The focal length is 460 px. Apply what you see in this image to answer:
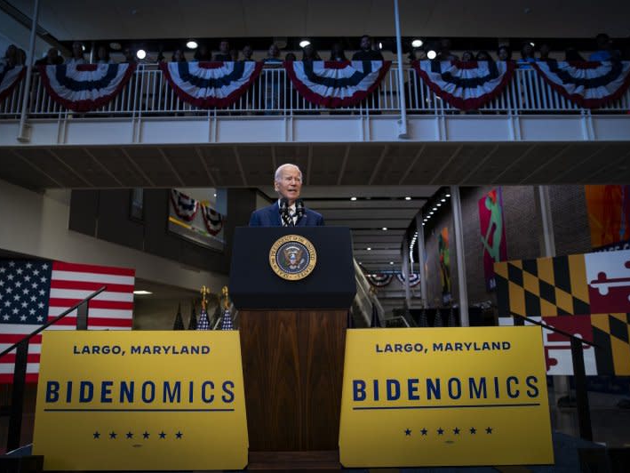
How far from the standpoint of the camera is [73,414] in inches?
112

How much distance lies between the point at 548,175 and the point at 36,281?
11.8 metres

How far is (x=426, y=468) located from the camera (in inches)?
117

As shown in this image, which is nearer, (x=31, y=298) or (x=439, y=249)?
(x=31, y=298)

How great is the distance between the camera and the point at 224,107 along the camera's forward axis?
8999 mm

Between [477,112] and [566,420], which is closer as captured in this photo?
[566,420]

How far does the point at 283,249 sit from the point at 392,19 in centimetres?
1249

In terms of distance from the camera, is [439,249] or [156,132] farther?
[439,249]

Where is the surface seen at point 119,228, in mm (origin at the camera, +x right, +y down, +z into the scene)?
(-5639, -244, 13037)

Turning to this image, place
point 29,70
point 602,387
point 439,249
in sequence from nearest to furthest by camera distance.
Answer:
1. point 29,70
2. point 602,387
3. point 439,249

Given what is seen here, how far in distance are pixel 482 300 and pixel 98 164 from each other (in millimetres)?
17109

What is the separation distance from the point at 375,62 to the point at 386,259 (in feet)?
106

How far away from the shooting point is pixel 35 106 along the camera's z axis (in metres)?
8.70

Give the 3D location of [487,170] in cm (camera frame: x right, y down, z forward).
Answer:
(376, -145, 1003)

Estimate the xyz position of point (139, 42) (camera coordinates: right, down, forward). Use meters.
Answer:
(-5.44, -6.03, 14.06)

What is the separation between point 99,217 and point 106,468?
1069 centimetres

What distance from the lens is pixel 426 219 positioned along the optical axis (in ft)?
97.1

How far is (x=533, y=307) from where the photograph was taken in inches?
363

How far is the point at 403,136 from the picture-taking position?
8697 millimetres

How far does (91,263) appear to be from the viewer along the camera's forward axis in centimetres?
1185

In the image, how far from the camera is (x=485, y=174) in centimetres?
1023

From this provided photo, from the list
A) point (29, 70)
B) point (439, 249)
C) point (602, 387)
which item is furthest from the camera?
point (439, 249)

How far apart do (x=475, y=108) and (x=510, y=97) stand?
1.52 meters
